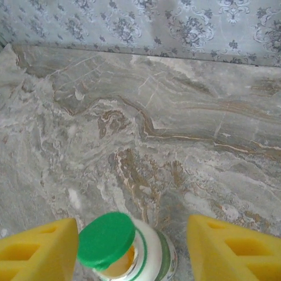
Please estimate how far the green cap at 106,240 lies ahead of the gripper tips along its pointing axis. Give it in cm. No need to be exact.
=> 3 centimeters.
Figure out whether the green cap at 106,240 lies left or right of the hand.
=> Left.
